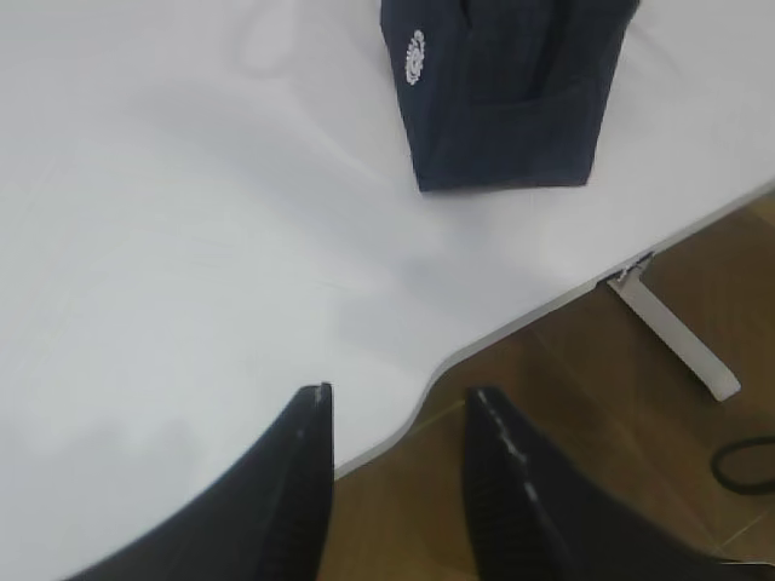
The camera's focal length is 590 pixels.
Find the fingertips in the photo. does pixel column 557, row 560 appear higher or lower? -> In the photo, pixel column 557, row 560 appears lower than the fingertips.
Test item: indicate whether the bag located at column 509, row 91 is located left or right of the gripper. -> Right.
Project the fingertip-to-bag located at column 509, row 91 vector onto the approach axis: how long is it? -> Approx. 270 mm.
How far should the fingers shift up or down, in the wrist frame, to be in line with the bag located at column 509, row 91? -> That's 45 mm up, gripper frame.
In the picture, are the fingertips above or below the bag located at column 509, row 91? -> In the picture, the fingertips are below the bag located at column 509, row 91.
